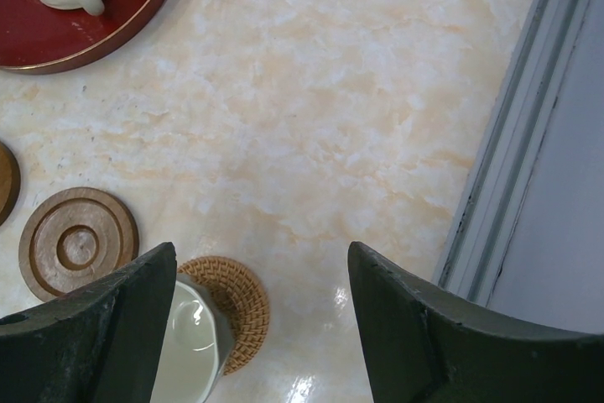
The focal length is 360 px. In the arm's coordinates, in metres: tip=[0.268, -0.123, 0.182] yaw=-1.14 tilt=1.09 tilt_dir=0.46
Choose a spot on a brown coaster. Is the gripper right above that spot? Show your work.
Brown coaster: pixel (232, 285)
Going straight down, the gripper lands at: (278, 271)
Offset right in the image: about -0.039 m
Offset up in the image: about -0.011 m
Image right, in the arm's axes = (cos(yaw), sin(yaw)) = (cos(-1.14), sin(-1.14)) = (0.418, -0.909)
Image up, in the arm's axes = (-sin(yaw), cos(yaw)) = (0.909, 0.418)
Move = offset right * image right + offset up * image up = -0.039 * (0.418, -0.909) + (-0.011) * (0.909, 0.418) = (-0.026, 0.031) m
Goal = tip + move = (0.268, -0.123) + (-0.026, 0.031) = (0.242, -0.092) m
Length of the move = sqrt((-0.026)^2 + 0.031^2) = 0.040 m
Lined up (within 0.02 m)? 0.040 >= 0.02, so no
